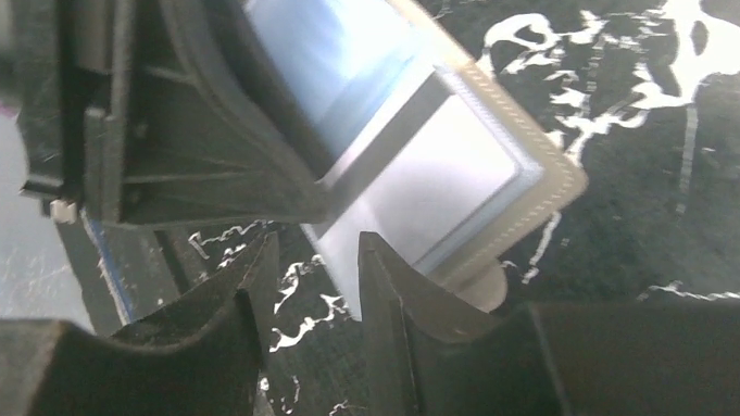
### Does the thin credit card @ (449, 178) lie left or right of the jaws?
right

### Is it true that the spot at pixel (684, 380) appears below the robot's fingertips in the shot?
yes

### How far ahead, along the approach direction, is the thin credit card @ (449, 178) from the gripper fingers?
about 25 mm

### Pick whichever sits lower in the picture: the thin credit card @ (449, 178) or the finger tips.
the finger tips

